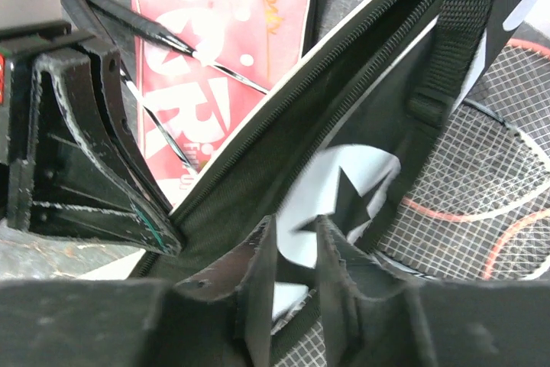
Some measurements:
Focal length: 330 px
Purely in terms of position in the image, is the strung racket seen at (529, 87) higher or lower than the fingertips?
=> higher
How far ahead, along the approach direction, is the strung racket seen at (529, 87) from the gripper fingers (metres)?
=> 0.235
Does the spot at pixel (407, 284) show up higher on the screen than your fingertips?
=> no
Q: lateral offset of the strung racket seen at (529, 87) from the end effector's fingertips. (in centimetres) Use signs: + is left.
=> -25.9
